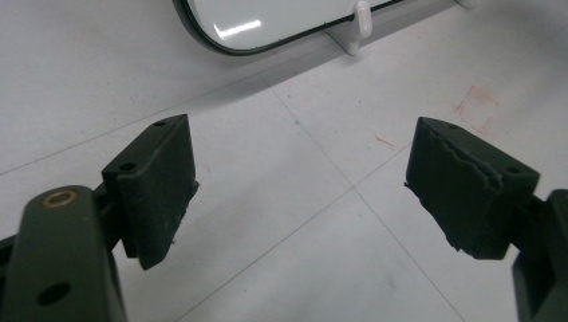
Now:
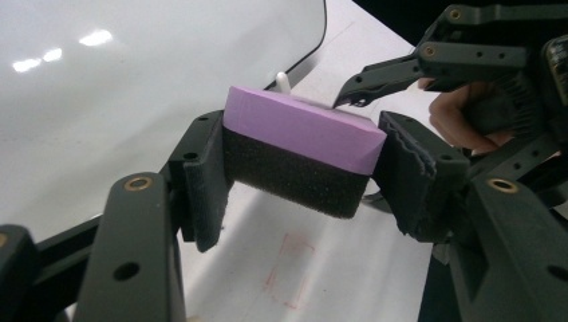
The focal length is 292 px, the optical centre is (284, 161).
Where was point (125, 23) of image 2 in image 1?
out of view
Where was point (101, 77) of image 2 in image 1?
out of view
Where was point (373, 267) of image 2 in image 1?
[554, 138]
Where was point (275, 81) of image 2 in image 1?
out of view
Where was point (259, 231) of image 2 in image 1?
[449, 77]
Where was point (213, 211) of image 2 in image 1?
on the gripper
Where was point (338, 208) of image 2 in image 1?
moved
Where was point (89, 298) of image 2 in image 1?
on the gripper
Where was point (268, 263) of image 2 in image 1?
[457, 99]
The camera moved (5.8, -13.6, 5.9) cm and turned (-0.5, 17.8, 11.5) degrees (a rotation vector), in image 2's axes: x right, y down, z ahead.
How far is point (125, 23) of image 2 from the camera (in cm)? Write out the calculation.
Same point in image 1: out of view, so can't triangulate
Depth ≈ 13.5 cm
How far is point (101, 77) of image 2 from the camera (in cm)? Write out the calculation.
Same point in image 1: out of view, so can't triangulate
Depth ≈ 13.1 cm
